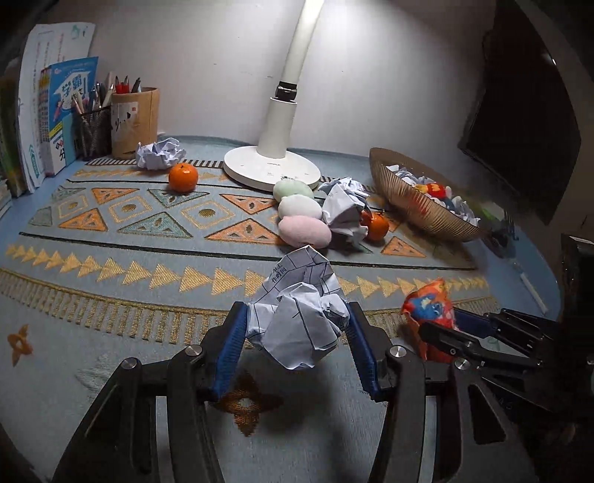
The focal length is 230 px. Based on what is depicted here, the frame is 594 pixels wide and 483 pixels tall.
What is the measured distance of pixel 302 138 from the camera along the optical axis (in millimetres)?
416

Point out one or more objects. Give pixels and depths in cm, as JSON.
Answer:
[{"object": "pen holders", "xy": [134, 121], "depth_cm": 25.6}, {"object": "orange", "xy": [377, 227], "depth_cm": 25.7}, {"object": "crumpled paper ball", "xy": [297, 316], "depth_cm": 9.3}]

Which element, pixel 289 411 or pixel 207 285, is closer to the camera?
pixel 289 411

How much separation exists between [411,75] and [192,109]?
44.9cm

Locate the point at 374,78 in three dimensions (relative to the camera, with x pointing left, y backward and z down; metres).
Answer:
(-0.158, -0.339, -0.334)

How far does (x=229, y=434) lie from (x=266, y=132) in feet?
1.244

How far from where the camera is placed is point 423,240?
318 mm

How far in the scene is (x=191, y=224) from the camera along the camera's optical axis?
218mm

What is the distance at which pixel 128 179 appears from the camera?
252mm

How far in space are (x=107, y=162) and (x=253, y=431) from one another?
1.415ft

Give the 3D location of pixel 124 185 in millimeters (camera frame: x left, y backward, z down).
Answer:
(232, -239, -85)

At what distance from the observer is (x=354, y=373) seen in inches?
5.66

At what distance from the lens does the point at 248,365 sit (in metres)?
0.133

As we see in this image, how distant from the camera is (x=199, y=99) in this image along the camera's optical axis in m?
0.331

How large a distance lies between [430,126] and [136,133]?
605mm

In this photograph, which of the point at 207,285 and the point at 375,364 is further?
the point at 207,285

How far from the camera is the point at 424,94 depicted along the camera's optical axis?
35.7cm

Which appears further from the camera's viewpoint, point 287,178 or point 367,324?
point 287,178
